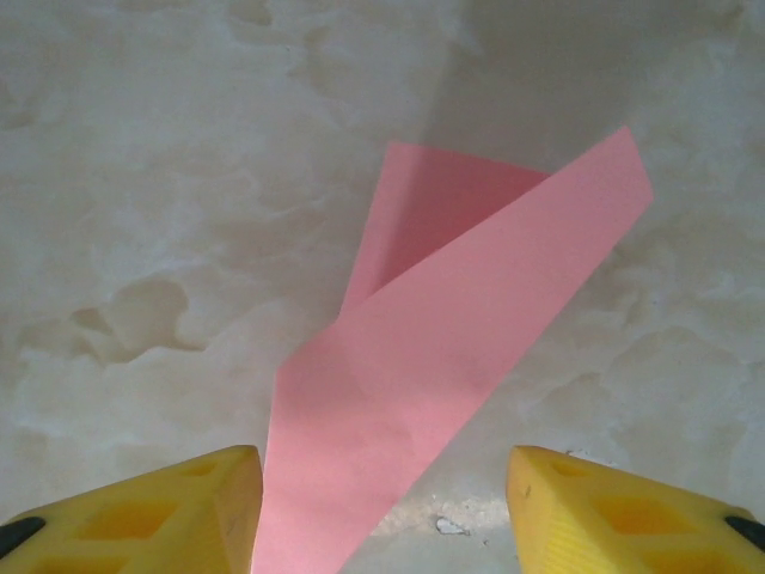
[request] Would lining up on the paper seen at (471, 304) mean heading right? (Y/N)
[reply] Y
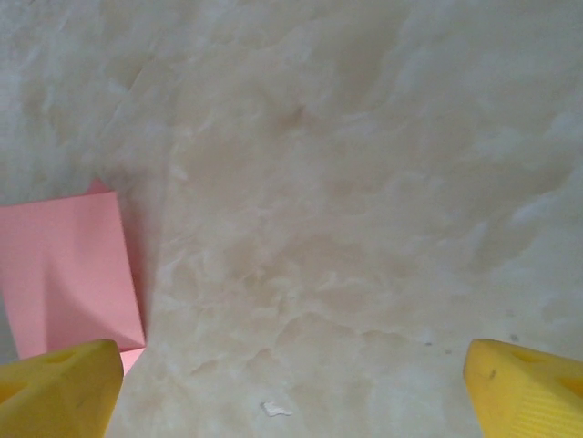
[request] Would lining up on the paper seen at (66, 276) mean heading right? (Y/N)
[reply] N
